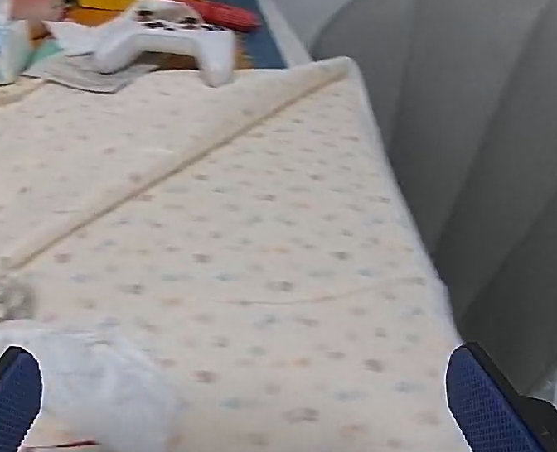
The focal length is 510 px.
Which is farther out, point (142, 44) or point (70, 400)?
[1] point (142, 44)
[2] point (70, 400)

1

Point (50, 253) and point (142, 354): which is further from the camera?
[1] point (142, 354)
[2] point (50, 253)

2

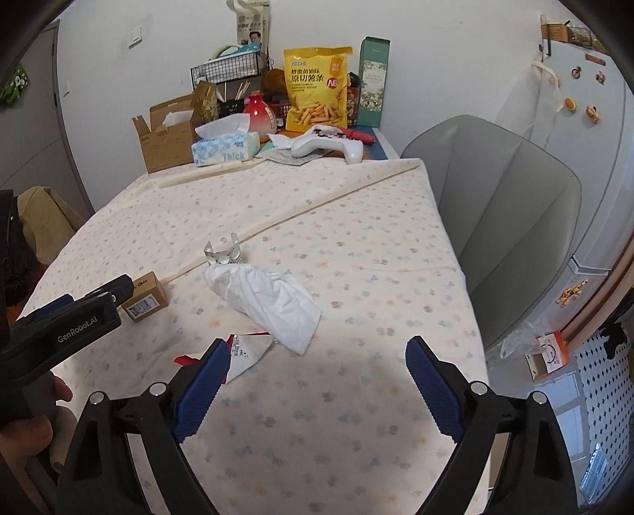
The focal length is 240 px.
Which is farther out, point (362, 215) or point (266, 269)?
[1] point (266, 269)
[2] point (362, 215)

2

Point (182, 292) and point (119, 201): which is further from the camera?
[1] point (119, 201)
[2] point (182, 292)

1

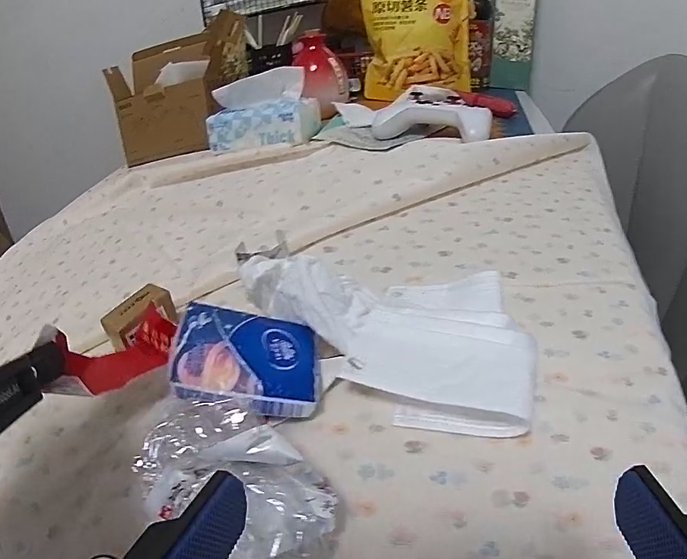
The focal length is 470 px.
Which is farther out, point (116, 312) or point (67, 532)?
[1] point (67, 532)
[2] point (116, 312)

2

Point (580, 467) and point (608, 298): which is further from the camera?
[1] point (608, 298)
[2] point (580, 467)

1

